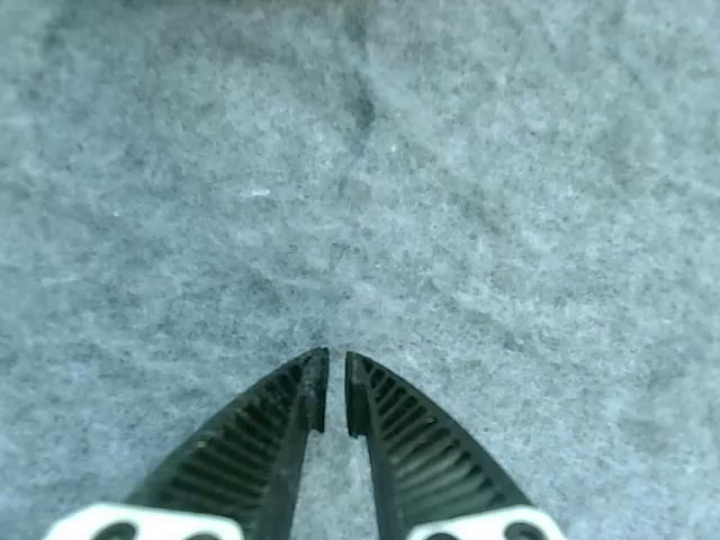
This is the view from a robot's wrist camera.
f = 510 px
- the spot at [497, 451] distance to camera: 5.3 in
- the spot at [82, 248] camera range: 5.1 in
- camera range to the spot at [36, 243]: 5.0 in
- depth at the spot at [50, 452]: 4.8 in
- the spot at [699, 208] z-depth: 5.7 in
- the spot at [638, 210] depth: 5.7 in
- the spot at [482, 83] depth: 5.6 in
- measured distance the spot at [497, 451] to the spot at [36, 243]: 5.1 in
